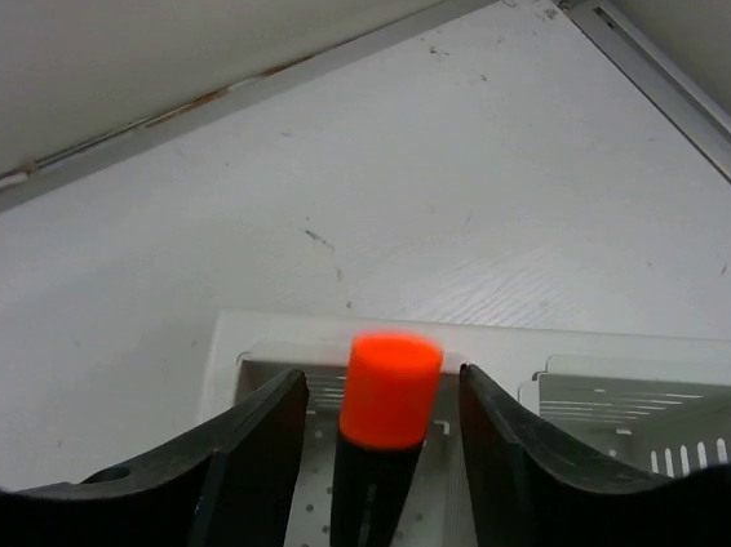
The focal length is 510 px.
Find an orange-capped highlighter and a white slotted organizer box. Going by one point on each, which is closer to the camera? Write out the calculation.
Orange-capped highlighter: pixel (393, 373), depth ≈ 13.2 cm
White slotted organizer box: pixel (672, 405), depth ≈ 17.3 cm
Compare the depths: 13.2 < 17.3
Closer to the camera: orange-capped highlighter
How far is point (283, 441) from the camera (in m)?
0.124
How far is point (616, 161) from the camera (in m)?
0.346
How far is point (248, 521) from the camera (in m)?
0.096
